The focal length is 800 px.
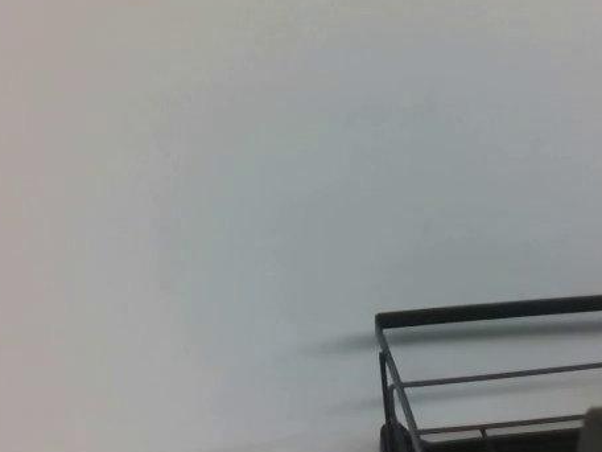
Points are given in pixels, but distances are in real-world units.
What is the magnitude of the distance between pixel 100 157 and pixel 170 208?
0.170 ft

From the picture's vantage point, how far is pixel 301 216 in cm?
52.8

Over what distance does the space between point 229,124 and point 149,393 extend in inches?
7.93

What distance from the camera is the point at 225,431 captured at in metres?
0.588

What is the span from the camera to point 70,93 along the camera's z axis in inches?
19.25

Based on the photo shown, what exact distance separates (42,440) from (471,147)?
1.188 feet

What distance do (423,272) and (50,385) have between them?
0.267 meters

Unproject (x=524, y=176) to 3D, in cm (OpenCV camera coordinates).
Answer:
(14.7, -3.3, 52.6)

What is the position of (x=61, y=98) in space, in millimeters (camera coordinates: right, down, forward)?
(-141, -75, 489)

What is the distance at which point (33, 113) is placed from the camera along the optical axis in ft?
1.609

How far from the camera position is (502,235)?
21.18 inches

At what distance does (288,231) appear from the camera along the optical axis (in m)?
0.531

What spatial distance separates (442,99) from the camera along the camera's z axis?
516mm

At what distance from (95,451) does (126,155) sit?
22.5cm

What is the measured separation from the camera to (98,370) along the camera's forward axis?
556 millimetres

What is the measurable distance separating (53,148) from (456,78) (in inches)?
9.94

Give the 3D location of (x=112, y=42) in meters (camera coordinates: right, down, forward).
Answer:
(-0.109, -0.106, 0.481)

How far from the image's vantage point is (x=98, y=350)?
549 mm
